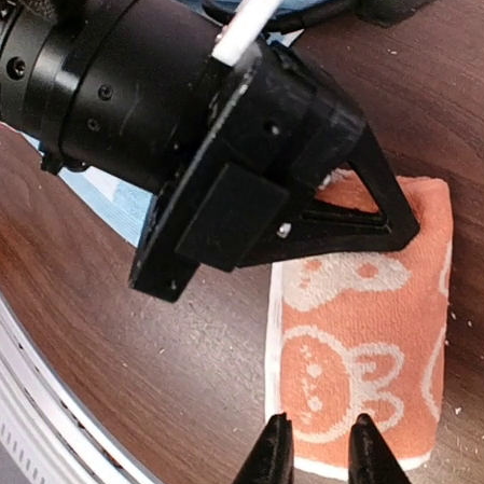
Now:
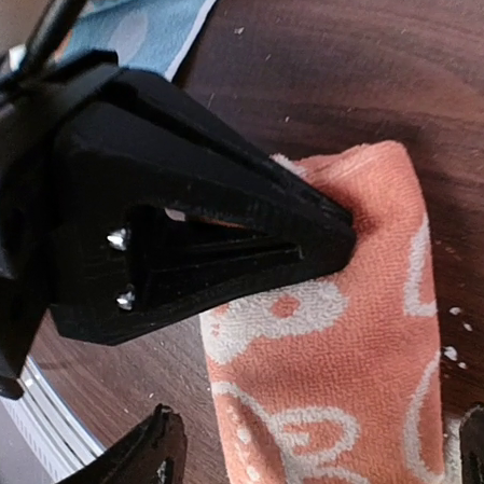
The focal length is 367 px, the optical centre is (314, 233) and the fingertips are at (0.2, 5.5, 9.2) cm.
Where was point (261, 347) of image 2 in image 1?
[349, 297]
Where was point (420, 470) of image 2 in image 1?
[431, 402]
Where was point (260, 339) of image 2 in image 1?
[349, 291]
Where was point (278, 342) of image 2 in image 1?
[363, 294]
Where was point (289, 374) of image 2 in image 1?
[368, 318]
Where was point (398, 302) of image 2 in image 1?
[437, 281]
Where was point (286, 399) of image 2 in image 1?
[363, 336]
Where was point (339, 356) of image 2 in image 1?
[402, 309]
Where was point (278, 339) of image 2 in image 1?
[363, 292]
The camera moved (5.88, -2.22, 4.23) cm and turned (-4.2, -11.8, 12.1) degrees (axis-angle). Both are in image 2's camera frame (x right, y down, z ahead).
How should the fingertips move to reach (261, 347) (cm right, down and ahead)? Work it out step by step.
Match in image 1: (349, 297)
Lens distortion: small
Without the rotation = (349, 297) rotated by (4.2, 11.8, -12.1) degrees = (437, 255)
Shift in x = 437 - 261 = 176 px
Pixels from centre = 437 - 314 = 123 px
Depth = (focal length * move right - pixels from centre * move ahead) / shift = (367 * 5.88 - 123 * 4.23) / 176 = (2157.96 - 520.29) / 176 = 1637.67 / 176 = 9.3 cm
Right of the camera = (x - centre x) * depth / focal length = (261 - 314) * 9.3 / 367 = -1.3 cm
Down from the camera = (y - centre y) * depth / focal length = (347 - 233) * 9.3 / 367 = 2.9 cm
Offset = (right, down, depth) - fingertips = (-1.3, 2.9, 9.3) - (0.2, 5.5, 9.2) = (-1.5, -2.6, 0.1) cm
Is that point where the fingertips would close? no
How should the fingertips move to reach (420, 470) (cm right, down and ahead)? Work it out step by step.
Match in image 1: (431, 402)
Lens distortion: noticeable, but triangulation still works here
Without the rotation = (431, 402) rotated by (4.2, 11.8, -12.1) degrees = (550, 348)
Shift in x = 550 - 420 = 130 px
Pixels from centre = 550 - 314 = 236 px
Depth = (focal length * move right - pixels from centre * move ahead) / shift = (367 * 5.88 - 236 * 4.23) / 130 = (2157.96 - 998.28) / 130 = 1159.68 / 130 = 8.9 cm
Right of the camera ≈ 3.1 cm
Down from the camera ≈ 7.0 cm
Offset = (right, down, depth) - fingertips = (3.1, 7.0, 8.9) - (0.2, 5.5, 9.2) = (2.9, 1.5, -0.3) cm
Is that point where the fingertips would close? maybe
